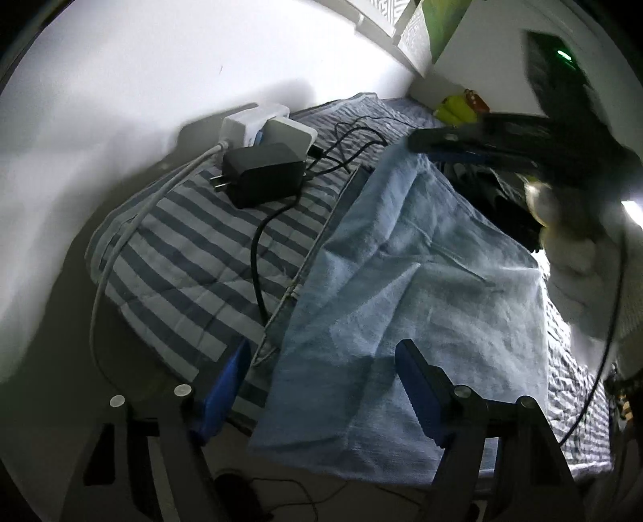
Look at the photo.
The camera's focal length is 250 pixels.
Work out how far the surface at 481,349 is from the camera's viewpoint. 14.4 cm.
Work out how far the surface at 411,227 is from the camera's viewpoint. 18.9 cm.
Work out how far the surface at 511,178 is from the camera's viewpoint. 36.0 cm.
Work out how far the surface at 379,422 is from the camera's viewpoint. 9.8 cm.
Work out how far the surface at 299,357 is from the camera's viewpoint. 11.9 cm.
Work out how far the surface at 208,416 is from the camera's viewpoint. 6.3 cm.
